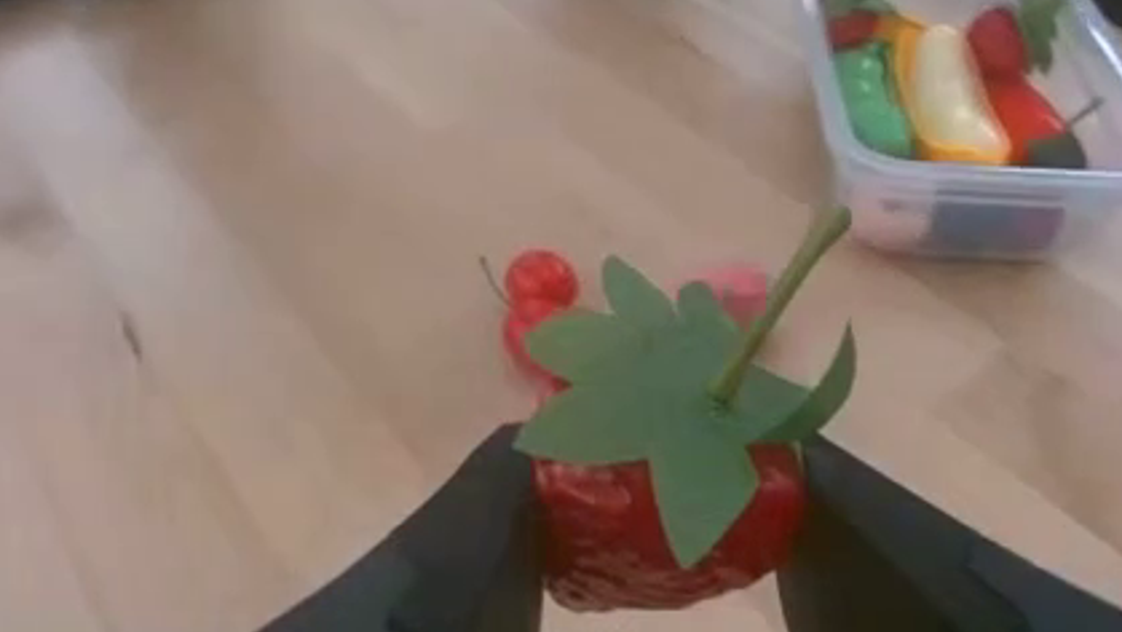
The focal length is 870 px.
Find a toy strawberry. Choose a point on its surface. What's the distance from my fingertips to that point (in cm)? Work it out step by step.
Where the fingertips would meet: at (675, 468), depth: about 10.9 cm
Toy strawberry: at (668, 464), depth: about 8.4 cm
Ahead = object depth - fingertip depth = 8.4 - 10.9 = -2.5 cm
Right of the fingertips: about -0.3 cm
Down from the fingertips: about -0.5 cm
Total distance = sqrt(ahead^2 + right^2 + down^2) = sqrt((-2.5)^2 + (-0.3)^2 + (-0.5)^2) = 2.6 cm
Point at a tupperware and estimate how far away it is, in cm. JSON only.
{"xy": [949, 210], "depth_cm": 30.2}
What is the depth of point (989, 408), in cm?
29.0
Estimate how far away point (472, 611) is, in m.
0.059
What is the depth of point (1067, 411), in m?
0.289
